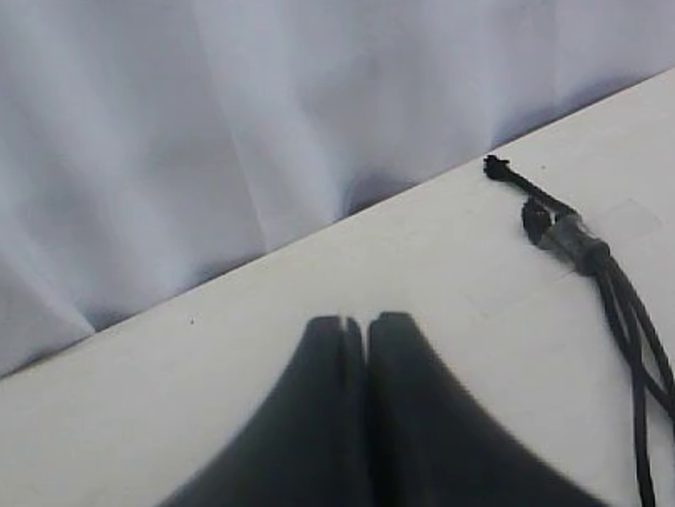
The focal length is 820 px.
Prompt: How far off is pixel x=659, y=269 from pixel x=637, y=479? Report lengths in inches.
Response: 6 in.

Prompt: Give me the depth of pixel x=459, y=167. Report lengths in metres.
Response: 0.63 m.

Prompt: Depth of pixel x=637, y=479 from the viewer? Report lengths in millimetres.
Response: 436 mm.

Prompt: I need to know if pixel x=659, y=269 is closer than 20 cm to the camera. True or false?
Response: False.

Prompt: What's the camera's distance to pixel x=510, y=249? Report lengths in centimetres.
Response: 56 cm.

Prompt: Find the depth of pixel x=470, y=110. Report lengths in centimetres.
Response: 60 cm.

